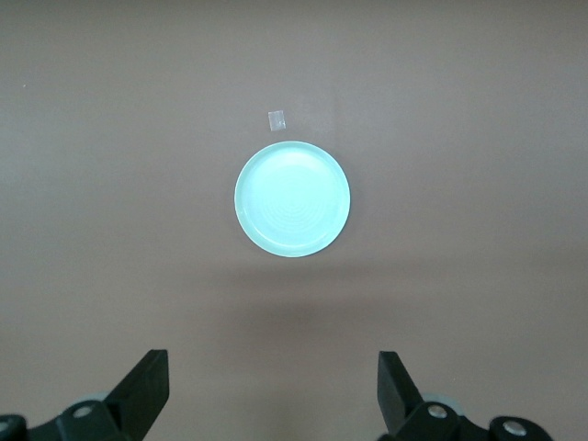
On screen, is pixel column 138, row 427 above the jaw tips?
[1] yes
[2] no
2
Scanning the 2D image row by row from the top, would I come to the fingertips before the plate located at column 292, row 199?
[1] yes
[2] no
2
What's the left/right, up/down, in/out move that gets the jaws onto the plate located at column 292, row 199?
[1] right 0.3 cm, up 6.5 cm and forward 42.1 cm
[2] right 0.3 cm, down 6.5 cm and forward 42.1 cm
1
